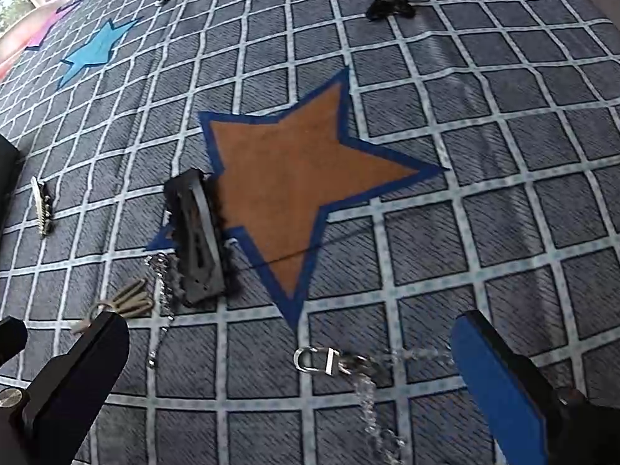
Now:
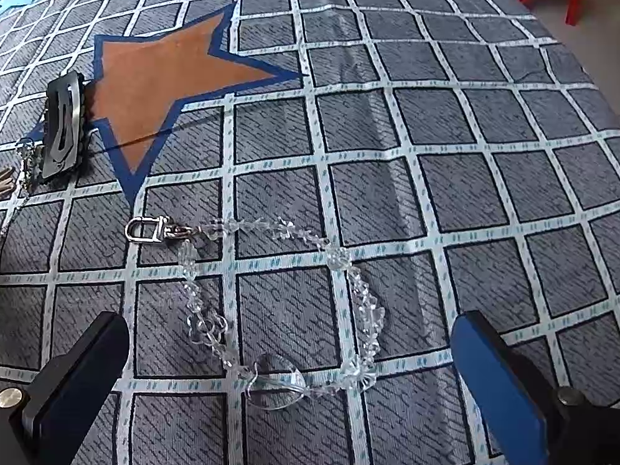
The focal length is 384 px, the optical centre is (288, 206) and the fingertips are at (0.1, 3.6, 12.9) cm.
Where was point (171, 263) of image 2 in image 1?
[346, 391]
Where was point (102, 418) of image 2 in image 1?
out of view
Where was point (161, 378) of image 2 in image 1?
out of view
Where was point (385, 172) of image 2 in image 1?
[533, 283]
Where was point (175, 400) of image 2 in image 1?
out of view
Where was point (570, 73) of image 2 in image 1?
out of view
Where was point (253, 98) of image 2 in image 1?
[400, 203]
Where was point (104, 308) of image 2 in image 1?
[283, 434]
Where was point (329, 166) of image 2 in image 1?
[485, 283]
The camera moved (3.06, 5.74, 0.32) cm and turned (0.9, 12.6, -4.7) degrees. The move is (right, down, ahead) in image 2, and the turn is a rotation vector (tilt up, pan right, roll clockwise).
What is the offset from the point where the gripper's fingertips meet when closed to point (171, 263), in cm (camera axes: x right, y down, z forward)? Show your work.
In image 1: (346, 391)
Lens distortion: too large to triangulate
Estimated depth ≈ 14.1 cm
Right of the camera ≈ -4.5 cm
Down from the camera ≈ 2.2 cm
From the fingertips = (right, down, depth) − fingertips = (-4.5, 2.2, 14.1) − (0.1, 3.6, 12.9) = (-4.6, -1.4, 1.2) cm
Between the fingers? no
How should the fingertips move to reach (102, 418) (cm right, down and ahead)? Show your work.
In image 1: out of view, so can't triangulate
Estimated depth ≈ 11.0 cm
Right of the camera ≈ -6.6 cm
Down from the camera ≈ 7.5 cm
From the fingertips = (right, down, depth) − fingertips = (-6.6, 7.5, 11.0) − (0.1, 3.6, 12.9) = (-6.7, 3.9, -1.9) cm
Between the fingers? no
